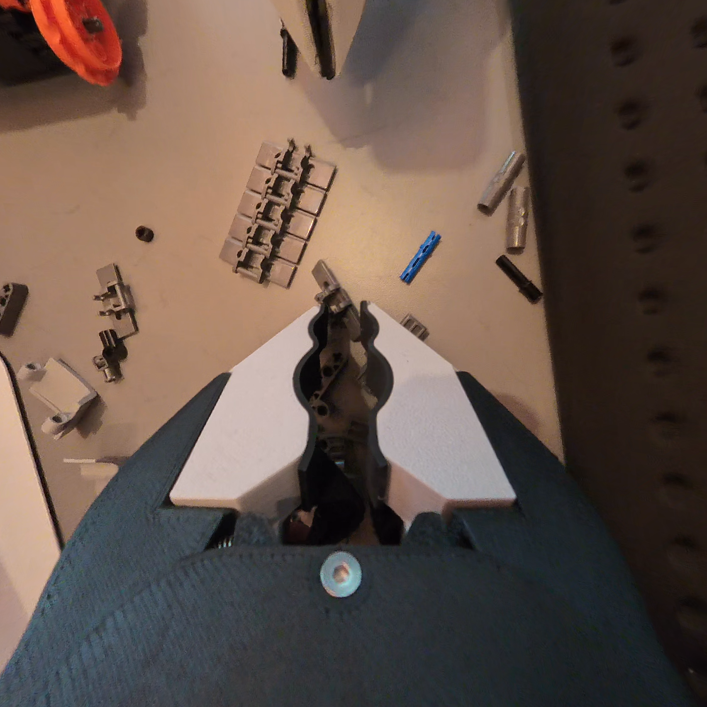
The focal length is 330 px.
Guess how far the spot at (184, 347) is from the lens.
16.9 centimetres

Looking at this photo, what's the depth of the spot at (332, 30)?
10.2 centimetres

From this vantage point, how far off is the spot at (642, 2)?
11.3 centimetres

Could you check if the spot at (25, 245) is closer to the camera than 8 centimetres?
no

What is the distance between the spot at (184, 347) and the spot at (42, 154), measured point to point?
13.6 centimetres

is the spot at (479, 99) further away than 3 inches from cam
yes

